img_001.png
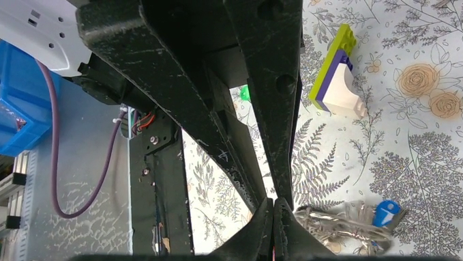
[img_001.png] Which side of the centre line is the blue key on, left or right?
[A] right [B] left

A

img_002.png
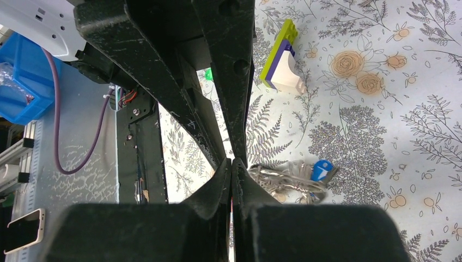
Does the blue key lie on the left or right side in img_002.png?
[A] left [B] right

B

